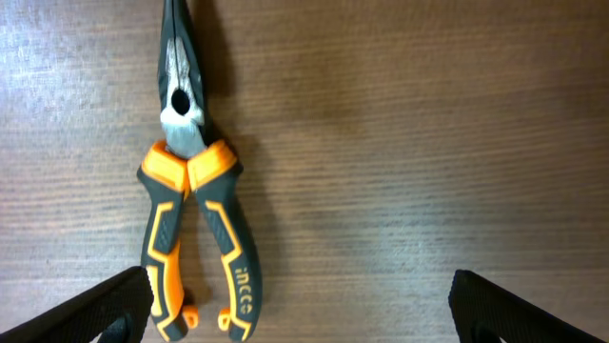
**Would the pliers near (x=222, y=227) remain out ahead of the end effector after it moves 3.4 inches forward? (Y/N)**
N

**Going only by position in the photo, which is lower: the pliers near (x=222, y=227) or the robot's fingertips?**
the robot's fingertips

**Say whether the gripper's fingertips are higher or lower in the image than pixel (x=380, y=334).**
higher

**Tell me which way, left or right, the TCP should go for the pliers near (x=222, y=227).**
left

